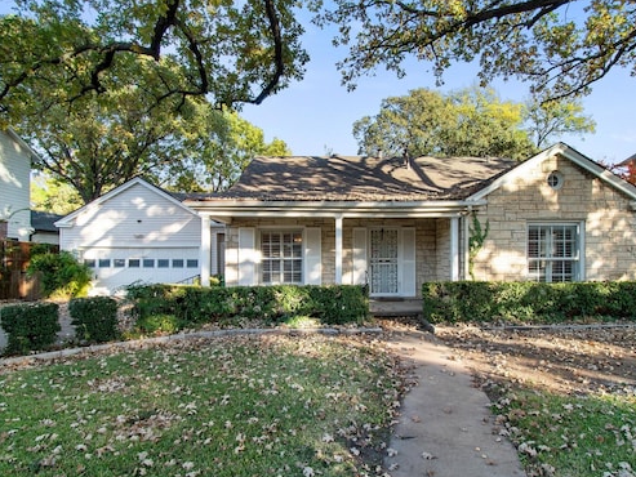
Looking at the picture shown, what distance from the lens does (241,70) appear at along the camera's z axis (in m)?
9.65

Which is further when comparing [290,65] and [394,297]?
[394,297]

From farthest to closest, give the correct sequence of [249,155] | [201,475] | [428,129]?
[249,155]
[428,129]
[201,475]

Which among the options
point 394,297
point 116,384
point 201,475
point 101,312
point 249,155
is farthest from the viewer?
point 249,155

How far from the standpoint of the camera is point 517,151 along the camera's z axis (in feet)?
78.1

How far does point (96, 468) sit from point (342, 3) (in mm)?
9996

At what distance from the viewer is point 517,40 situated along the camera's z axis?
9.76 meters

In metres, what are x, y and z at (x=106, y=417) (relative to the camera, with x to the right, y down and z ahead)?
(-2.31, 1.97, 4.30)

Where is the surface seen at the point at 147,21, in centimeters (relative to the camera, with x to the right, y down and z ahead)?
(-305, -393, 720)

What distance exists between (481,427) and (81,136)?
2525 cm

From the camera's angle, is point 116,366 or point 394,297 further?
point 394,297

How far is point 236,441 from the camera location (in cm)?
362

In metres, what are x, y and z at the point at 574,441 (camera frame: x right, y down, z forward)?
(2.46, 1.94, 3.38)

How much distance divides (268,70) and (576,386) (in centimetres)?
906

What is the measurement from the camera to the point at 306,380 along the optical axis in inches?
206

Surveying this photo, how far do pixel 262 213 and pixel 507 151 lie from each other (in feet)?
66.2

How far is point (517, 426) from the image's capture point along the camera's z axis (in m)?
3.77

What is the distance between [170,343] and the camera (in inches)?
304

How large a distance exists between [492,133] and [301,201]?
19.5 meters

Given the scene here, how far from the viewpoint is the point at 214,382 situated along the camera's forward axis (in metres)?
5.29

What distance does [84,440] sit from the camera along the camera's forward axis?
3.78 meters

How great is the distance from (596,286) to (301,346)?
704 centimetres

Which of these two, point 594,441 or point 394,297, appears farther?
point 394,297
